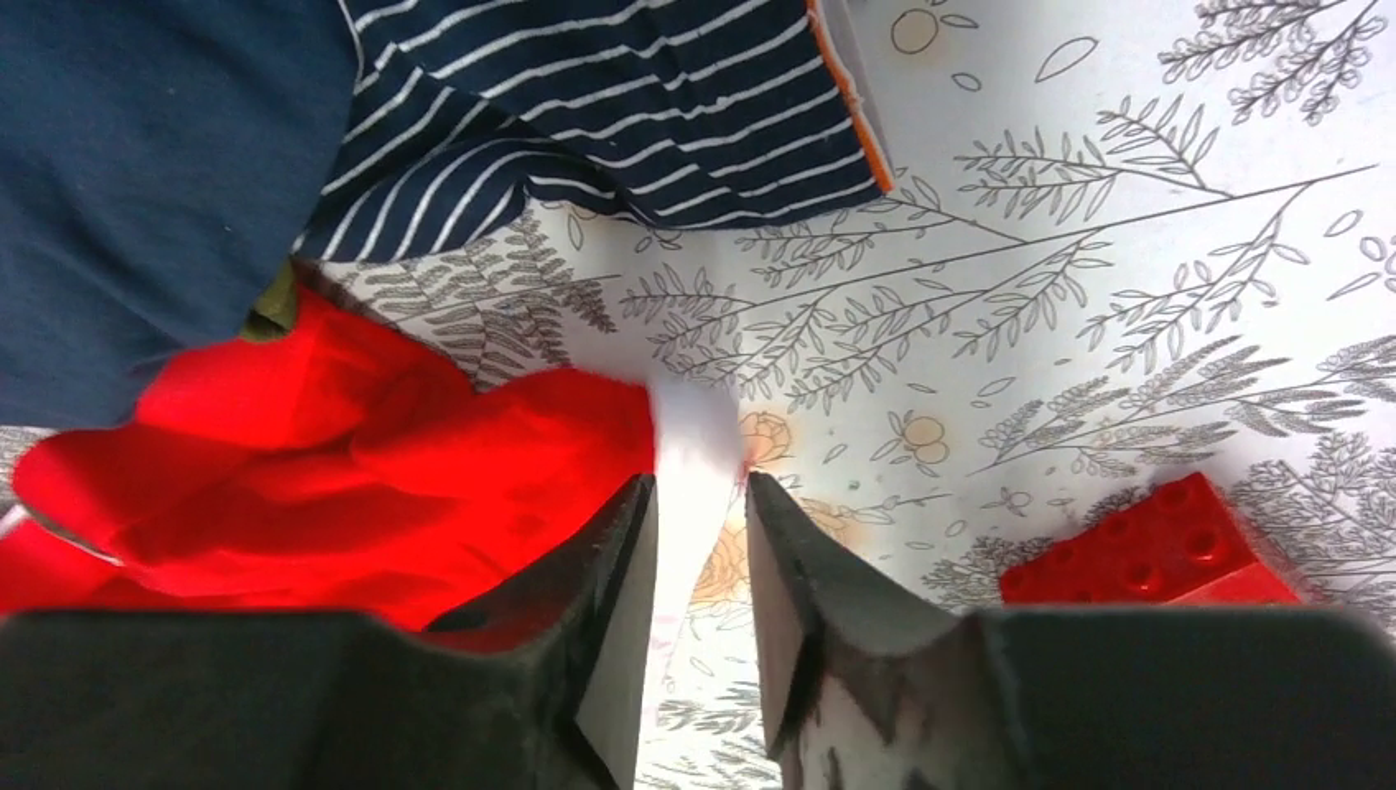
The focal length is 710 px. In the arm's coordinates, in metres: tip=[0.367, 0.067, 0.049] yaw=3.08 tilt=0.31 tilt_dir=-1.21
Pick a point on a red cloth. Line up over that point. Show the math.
Red cloth: at (316, 481)
Where the gripper would land: (725, 374)
Error right in the picture ≈ -0.114 m
Error up in the picture ≈ -0.030 m
Picture right, in the arm's axes = (cos(yaw), sin(yaw)) = (cos(3.08), sin(3.08)) = (-0.998, 0.062)
Picture up, in the arm's axes = (-sin(yaw), cos(yaw)) = (-0.062, -0.998)
Move = error right × picture right + error up × picture up = -0.114 × (-0.998, 0.062) + (-0.030) × (-0.062, -0.998) = (0.116, 0.023) m
Goal = tip + move = (0.367, 0.067) + (0.116, 0.023) = (0.483, 0.090) m
Distance to move = √(0.116² + 0.023²) = 0.118 m
Lined up before the move (within 0.02 m)? 0.118 ≥ 0.02, so no
